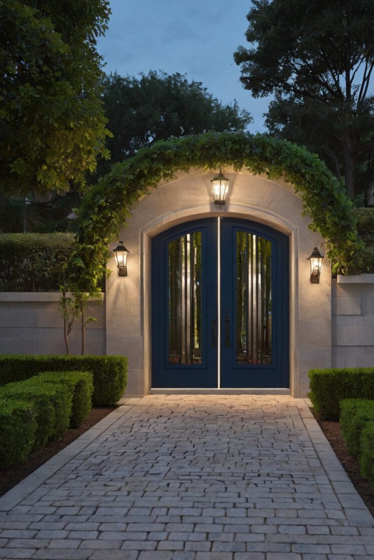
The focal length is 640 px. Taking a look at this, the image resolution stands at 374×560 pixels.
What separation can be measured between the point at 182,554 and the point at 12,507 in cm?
150

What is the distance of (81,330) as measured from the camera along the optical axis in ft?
33.6

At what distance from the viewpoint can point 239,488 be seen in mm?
5175

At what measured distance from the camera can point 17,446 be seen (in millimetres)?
5595

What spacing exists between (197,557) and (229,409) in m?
5.16

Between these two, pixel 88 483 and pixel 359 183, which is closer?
pixel 88 483

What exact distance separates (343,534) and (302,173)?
253 inches

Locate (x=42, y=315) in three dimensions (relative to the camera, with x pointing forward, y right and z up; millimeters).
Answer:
(10245, -2304, -571)

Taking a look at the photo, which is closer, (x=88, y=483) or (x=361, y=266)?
(x=88, y=483)

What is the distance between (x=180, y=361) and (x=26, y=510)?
19.7 ft

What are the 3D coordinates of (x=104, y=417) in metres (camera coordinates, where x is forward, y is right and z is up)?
(8.42, -1.08, -1.80)

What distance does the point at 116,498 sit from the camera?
4.90 m

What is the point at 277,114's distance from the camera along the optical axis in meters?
20.8

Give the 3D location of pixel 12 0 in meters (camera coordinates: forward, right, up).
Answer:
(5.98, -1.62, 2.60)

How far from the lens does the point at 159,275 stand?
10.6 meters

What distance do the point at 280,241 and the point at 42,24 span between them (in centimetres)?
553

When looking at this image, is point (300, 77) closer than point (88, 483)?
No

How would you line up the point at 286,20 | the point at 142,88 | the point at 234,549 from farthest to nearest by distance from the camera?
the point at 142,88 → the point at 286,20 → the point at 234,549

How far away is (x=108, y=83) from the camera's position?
2578 centimetres

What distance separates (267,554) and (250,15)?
2105 centimetres

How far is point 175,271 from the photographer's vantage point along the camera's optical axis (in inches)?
416

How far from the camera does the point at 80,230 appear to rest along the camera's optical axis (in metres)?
10.1

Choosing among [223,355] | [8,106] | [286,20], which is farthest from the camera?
[286,20]
